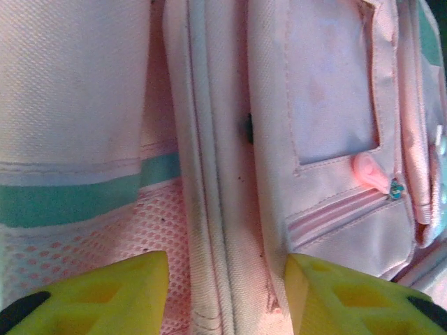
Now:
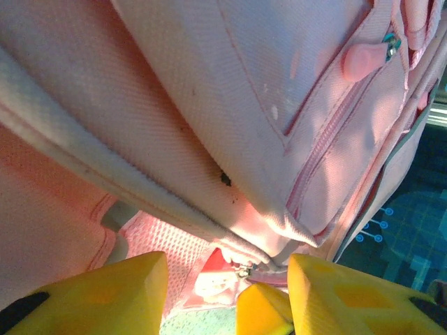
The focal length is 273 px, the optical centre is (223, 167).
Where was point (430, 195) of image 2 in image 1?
out of view
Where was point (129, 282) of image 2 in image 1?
on the gripper
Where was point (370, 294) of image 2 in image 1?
on the gripper
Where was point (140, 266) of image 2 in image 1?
on the gripper
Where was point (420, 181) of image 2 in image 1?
out of view
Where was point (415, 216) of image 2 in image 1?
out of view
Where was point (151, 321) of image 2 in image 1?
on the gripper
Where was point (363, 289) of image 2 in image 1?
on the gripper
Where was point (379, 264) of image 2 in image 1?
out of view
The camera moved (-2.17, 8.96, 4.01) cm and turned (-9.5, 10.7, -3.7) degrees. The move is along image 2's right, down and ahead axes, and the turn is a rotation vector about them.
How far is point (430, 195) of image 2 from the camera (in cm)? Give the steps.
In image 1: out of view, so can't triangulate
Estimated depth ≈ 66.2 cm
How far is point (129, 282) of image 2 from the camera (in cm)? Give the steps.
In image 1: it moves with the camera, so can't triangulate
Estimated depth ≈ 6.9 cm
